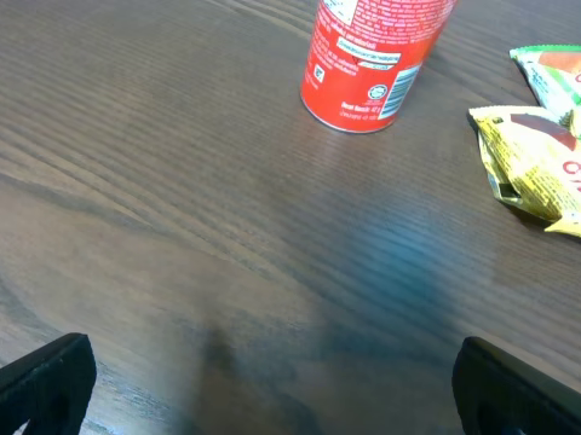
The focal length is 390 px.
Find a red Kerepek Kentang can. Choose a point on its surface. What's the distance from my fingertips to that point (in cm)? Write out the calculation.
Where the fingertips would meet: at (267, 356), depth ≈ 9.5 cm
Red Kerepek Kentang can: at (374, 35), depth ≈ 18.8 cm
Ahead = object depth - fingertip depth = 18.8 - 9.5 = 9.3 cm
Right of the fingertips ≈ 5.1 cm
Down from the fingertips ≈ -12.2 cm
Straight-line distance = sqrt(ahead^2 + right^2 + down^2) = sqrt(9.3^2 + 5.1^2 + (-12.2)^2) = 16.2 cm
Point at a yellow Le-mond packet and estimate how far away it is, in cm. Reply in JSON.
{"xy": [550, 177], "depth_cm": 20.8}
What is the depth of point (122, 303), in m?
0.180
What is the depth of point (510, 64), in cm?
29.3
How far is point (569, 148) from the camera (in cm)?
21.1
